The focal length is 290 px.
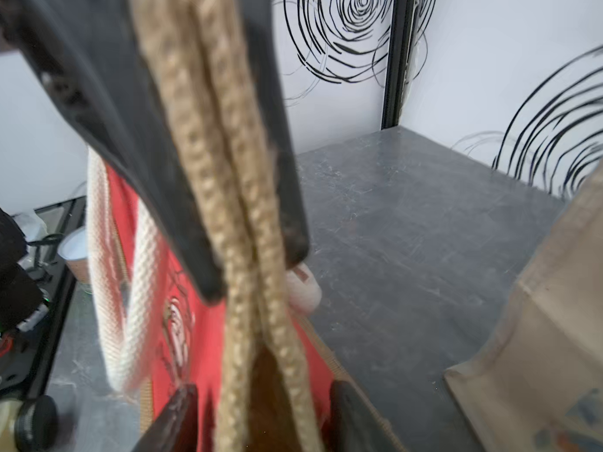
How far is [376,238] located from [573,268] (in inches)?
10.12

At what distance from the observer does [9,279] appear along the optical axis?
29.3 cm

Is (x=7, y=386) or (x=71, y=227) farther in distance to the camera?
(x=71, y=227)

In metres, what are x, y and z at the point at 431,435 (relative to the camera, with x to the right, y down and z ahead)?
(0.102, 0.157, 0.247)

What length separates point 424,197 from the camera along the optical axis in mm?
501

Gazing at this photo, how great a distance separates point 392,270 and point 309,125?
0.446m

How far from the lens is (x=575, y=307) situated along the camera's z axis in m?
0.182

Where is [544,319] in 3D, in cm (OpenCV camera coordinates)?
(14.7, 5.4, 19.9)

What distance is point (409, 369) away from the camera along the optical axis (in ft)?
0.945

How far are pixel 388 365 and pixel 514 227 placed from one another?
279mm

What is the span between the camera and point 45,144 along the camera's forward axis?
506mm

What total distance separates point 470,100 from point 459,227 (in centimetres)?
30.8

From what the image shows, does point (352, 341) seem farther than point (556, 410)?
Yes

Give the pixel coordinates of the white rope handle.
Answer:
[134, 287]

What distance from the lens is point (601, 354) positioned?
0.176 metres

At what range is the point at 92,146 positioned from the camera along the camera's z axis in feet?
0.214

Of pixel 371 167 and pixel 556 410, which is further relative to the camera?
pixel 371 167

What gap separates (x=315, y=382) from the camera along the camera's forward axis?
9.3cm
